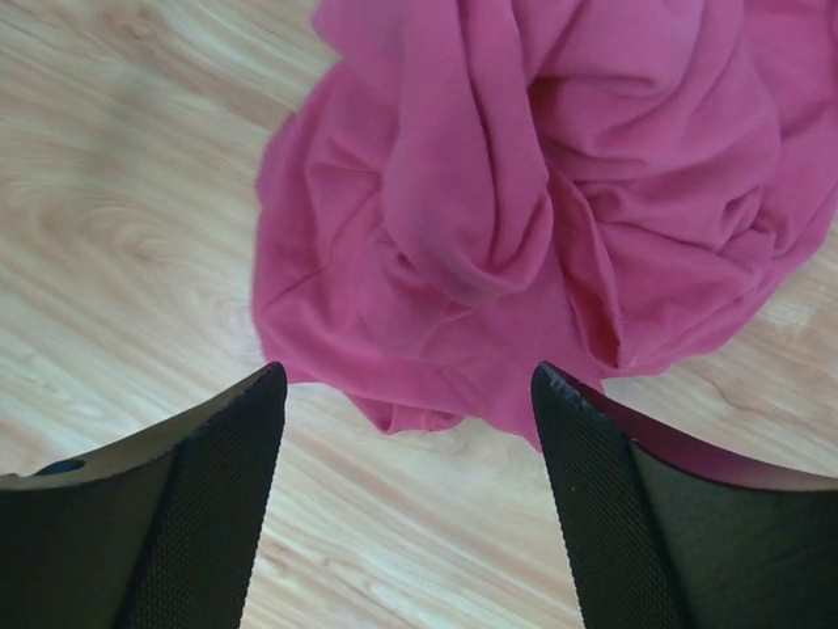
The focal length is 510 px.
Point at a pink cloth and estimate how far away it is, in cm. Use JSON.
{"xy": [578, 184], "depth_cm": 17.7}
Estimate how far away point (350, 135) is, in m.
0.175
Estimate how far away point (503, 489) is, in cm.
24.9
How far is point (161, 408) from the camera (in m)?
0.268
